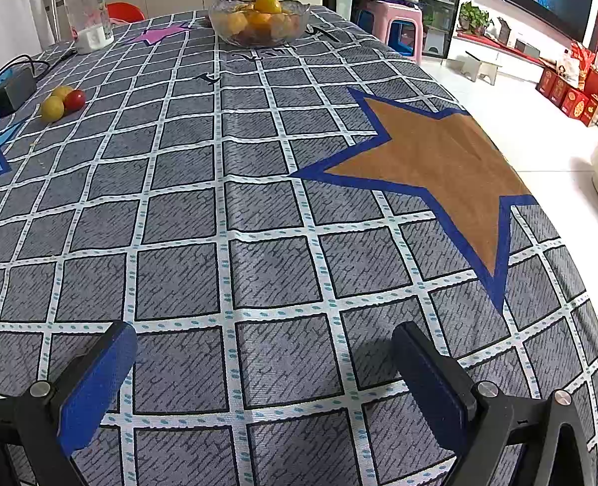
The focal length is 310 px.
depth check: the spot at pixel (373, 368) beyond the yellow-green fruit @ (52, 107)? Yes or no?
No
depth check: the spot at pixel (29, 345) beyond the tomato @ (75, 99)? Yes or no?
No
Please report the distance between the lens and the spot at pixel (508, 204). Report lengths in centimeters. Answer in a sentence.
The distance between the lens and the spot at pixel (508, 204) is 16.0 cm.
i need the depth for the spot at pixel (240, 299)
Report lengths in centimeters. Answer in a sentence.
The camera sees the spot at pixel (240, 299) at a depth of 12.2 cm.
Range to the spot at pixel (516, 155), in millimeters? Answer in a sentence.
The distance from the camera to the spot at pixel (516, 155) is 1214 mm.
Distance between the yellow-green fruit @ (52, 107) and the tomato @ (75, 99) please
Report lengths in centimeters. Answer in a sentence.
The segment joining the yellow-green fruit @ (52, 107) and the tomato @ (75, 99) has a length of 2.6 cm.
